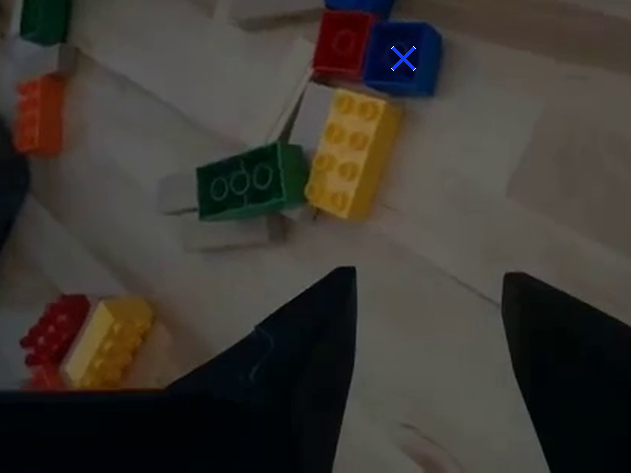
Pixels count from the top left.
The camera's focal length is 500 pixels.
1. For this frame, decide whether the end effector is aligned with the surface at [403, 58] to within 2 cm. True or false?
False
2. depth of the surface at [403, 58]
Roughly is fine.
24 cm from the camera.
